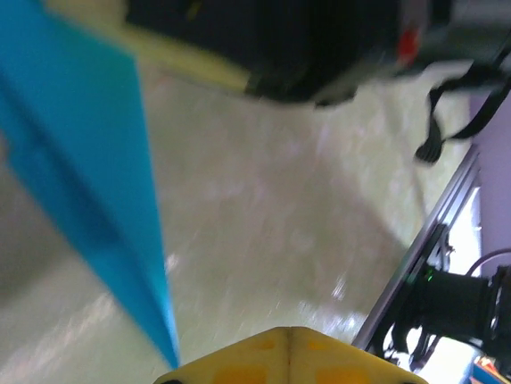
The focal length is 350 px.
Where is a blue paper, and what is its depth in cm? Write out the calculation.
Position in the image: (72, 115)
Edges: (30, 192), (150, 174)
Size in the image = √((150 - 30)² + (192 - 174)²) = 121 px
Real size ≈ 3.9 cm
Depth = focal length · real size / size in the image = 350 · 3.9 / 121 = 11.3 cm
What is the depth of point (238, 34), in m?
0.08
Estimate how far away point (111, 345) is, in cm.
12.7
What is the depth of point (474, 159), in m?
0.56
